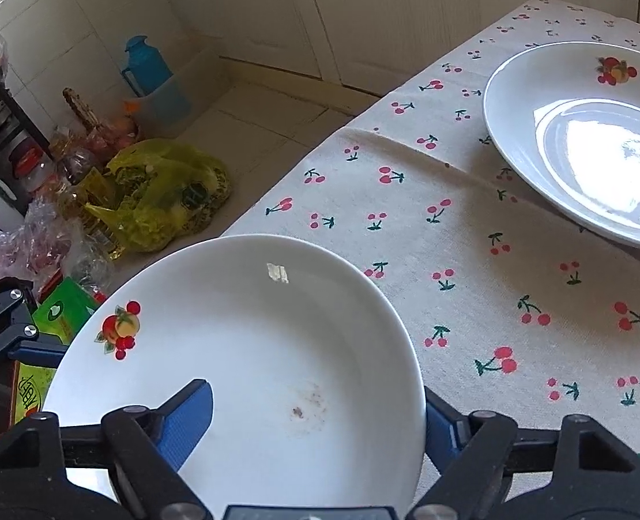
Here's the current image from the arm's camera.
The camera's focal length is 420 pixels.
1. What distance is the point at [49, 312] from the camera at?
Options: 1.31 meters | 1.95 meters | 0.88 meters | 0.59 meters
0.59 meters
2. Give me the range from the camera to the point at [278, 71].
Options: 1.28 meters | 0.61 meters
1.28 meters
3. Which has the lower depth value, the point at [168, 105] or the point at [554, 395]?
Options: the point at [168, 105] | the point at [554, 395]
the point at [554, 395]
